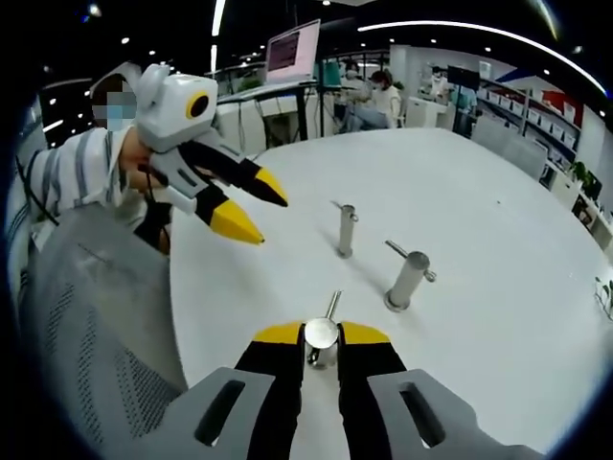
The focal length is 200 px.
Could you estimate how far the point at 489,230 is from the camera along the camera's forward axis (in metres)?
0.248

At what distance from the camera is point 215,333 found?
0.162 metres

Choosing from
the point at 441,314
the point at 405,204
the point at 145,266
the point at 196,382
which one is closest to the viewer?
the point at 196,382

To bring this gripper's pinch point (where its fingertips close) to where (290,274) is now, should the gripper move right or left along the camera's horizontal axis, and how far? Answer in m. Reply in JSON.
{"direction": "left", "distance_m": 0.031}

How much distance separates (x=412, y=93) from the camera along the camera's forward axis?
381.1 centimetres

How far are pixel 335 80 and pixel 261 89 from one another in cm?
131.5

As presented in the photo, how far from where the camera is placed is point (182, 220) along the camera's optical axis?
0.967 ft

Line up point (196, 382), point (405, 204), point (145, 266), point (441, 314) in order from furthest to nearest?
point (405, 204)
point (145, 266)
point (441, 314)
point (196, 382)

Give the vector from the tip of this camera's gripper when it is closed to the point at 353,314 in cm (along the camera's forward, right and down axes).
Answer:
(5.1, 3.1, 1.3)

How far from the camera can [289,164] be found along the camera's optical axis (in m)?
0.424

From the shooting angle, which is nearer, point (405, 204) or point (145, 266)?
point (145, 266)

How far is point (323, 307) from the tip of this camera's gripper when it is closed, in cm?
5.9

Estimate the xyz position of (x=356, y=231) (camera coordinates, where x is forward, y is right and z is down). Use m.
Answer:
(0.259, 0.052, -0.004)

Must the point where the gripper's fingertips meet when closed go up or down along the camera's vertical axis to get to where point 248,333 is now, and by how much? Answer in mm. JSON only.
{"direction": "down", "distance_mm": 29}

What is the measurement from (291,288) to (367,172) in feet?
0.941

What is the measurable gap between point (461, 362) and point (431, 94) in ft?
15.527

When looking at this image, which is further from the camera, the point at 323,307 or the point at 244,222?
the point at 323,307

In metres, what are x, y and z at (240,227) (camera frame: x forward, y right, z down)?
(0.154, -0.060, -0.006)

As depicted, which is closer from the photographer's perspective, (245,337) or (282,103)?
(245,337)

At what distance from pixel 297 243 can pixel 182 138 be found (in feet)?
0.581

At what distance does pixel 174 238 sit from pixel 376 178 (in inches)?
14.50

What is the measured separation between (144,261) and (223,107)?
202.8 centimetres

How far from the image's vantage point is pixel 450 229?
0.254 m

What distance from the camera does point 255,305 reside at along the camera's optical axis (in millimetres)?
186

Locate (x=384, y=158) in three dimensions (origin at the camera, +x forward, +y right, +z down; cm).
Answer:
(44.0, 16.1, -18.0)

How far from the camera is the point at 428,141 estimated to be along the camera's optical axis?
22.99 inches

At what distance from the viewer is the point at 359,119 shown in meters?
1.756
